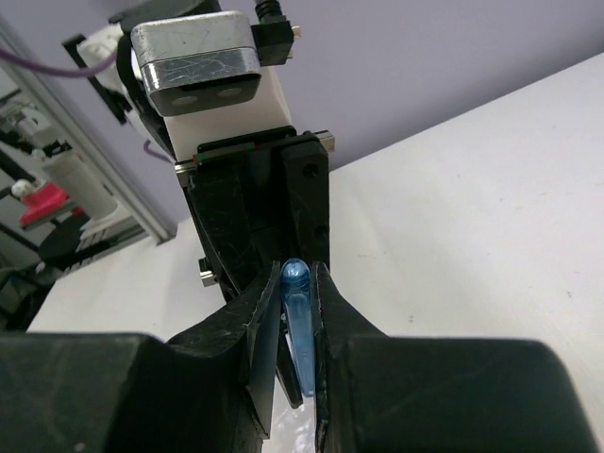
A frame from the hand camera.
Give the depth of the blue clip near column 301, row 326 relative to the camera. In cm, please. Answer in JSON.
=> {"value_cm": 15.1}
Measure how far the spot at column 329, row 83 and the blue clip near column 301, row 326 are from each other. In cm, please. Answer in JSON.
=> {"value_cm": 61.4}
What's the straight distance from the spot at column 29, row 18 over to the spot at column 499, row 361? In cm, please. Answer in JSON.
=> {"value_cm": 75.3}
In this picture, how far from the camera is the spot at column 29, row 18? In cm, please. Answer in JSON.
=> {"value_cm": 55.3}
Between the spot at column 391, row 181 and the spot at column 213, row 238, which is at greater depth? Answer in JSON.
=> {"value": "spot at column 391, row 181"}
